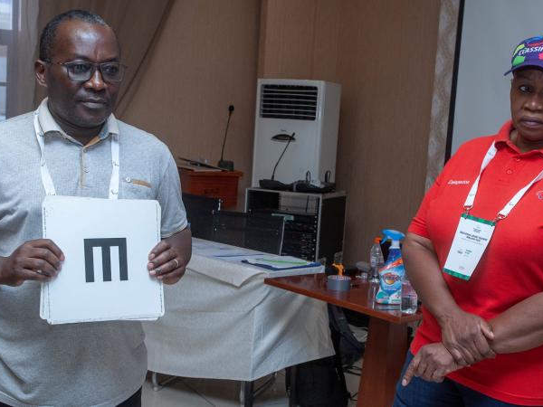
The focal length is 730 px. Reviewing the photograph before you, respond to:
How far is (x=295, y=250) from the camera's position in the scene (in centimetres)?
533

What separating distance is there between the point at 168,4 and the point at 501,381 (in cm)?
485

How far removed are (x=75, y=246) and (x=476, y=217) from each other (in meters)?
0.91

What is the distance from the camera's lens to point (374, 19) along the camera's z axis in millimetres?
5919

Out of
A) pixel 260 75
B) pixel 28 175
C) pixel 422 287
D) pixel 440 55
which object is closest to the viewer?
pixel 28 175

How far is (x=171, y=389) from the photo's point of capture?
4.03 m

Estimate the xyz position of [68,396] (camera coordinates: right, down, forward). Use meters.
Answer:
(-0.42, 0.40, 1.52)

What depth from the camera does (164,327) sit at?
3794 mm

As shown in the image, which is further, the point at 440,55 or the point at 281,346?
the point at 440,55

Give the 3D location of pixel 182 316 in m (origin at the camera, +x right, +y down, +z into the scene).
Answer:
(-0.46, 0.58, 3.74)

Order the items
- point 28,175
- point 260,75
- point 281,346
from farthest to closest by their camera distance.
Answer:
point 260,75, point 281,346, point 28,175

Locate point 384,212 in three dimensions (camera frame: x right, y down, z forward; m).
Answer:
(0.90, 0.08, 5.79)

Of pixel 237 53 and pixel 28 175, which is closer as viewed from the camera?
pixel 28 175

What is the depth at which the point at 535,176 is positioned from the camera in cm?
168

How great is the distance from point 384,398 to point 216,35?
3971mm

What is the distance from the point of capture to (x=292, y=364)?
3589 millimetres

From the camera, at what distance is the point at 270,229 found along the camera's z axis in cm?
407

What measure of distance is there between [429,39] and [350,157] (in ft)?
4.06

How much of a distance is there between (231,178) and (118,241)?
4209 millimetres

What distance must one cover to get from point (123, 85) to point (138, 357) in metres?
4.38

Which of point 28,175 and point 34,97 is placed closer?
point 28,175

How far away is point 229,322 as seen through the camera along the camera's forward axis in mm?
3535

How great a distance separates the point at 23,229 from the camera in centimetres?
149
